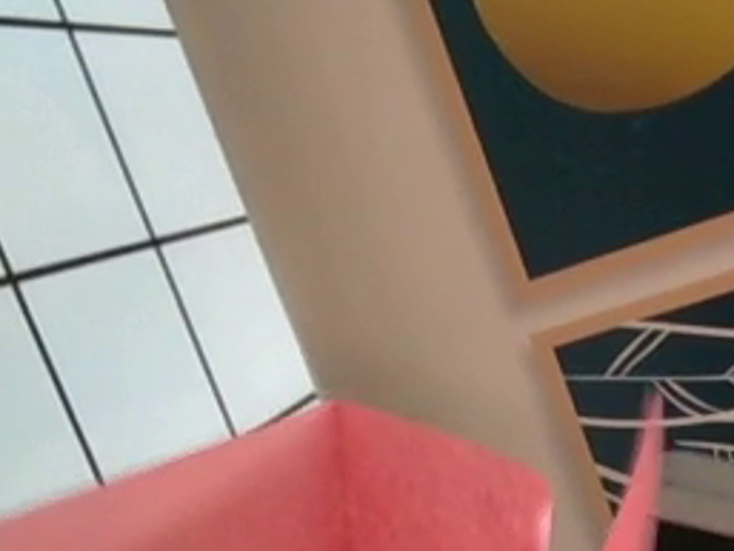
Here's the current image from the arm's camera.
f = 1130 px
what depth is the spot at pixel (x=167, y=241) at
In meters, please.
I'd say 0.543 meters.
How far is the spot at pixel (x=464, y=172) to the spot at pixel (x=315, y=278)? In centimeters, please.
About 10.6 centimeters apart.
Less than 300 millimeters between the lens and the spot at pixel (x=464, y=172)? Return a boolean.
false
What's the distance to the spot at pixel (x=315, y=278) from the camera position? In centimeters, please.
Roughly 67.4 centimeters.
